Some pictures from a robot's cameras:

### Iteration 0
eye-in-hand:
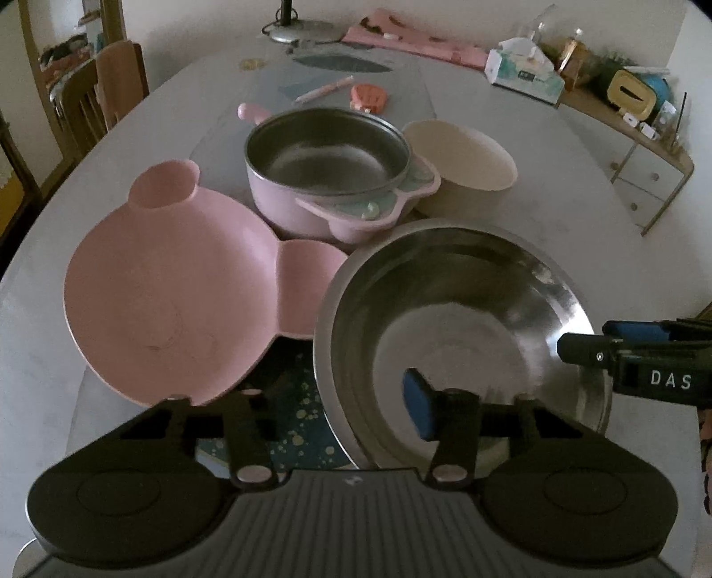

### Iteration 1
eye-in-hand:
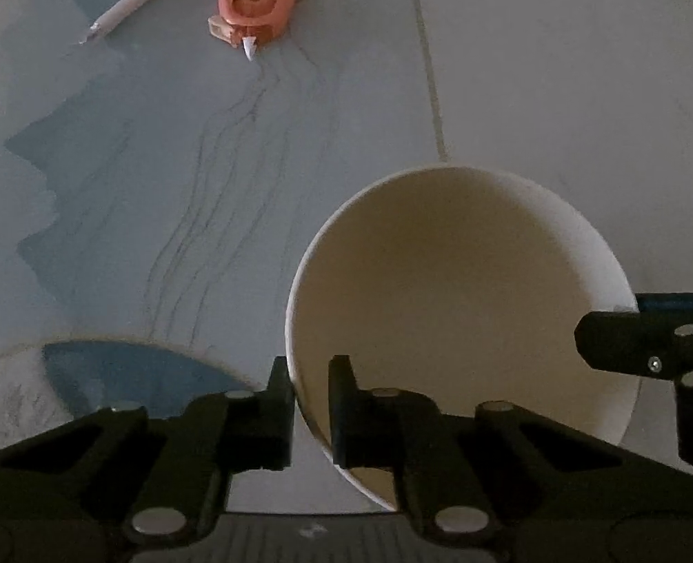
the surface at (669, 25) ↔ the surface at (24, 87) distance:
17.6 inches.
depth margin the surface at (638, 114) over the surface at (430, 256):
3.3 inches.
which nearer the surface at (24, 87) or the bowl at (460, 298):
The bowl at (460, 298).
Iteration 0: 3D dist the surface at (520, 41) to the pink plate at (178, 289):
30.1 inches.
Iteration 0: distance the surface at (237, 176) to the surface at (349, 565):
12.9 inches.
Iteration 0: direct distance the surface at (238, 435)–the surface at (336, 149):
9.8 inches.
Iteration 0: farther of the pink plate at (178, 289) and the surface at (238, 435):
The pink plate at (178, 289).
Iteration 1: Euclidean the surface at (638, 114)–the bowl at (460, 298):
7.4 inches.
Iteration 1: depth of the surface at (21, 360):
7.4 inches.
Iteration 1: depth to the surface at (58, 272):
8.0 inches.
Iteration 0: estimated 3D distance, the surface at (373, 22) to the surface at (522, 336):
34.0 inches.
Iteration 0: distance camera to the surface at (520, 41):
18.7 inches.
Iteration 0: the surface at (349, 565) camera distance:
1.5 inches.
